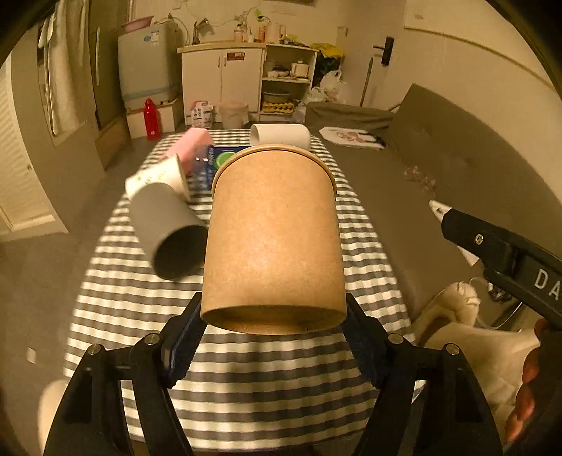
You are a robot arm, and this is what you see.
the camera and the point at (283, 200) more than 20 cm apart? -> no
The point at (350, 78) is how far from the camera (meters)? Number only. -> 1.508
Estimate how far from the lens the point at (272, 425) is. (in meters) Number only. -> 0.131
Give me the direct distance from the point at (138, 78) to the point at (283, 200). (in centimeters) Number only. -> 206.7
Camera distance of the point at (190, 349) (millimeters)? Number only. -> 81
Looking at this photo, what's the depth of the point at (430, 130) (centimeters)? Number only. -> 76.6
